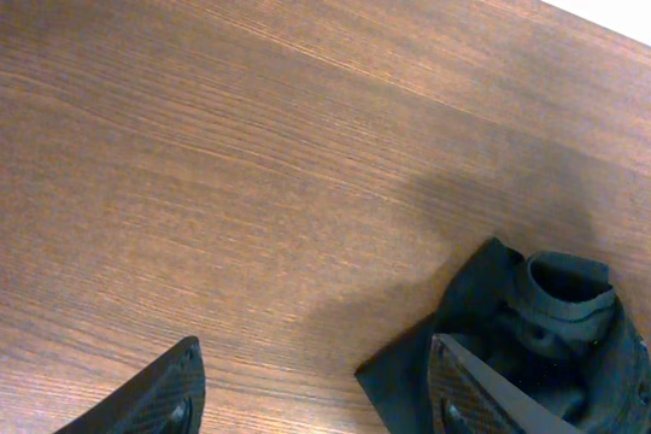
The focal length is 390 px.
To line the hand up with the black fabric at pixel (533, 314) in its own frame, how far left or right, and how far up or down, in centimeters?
To center the black fabric at pixel (533, 314) on the tool axis, the gripper moves 15.6 cm right and 11.5 cm down.
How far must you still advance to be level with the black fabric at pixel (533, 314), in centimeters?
Looks like 15.3 cm.
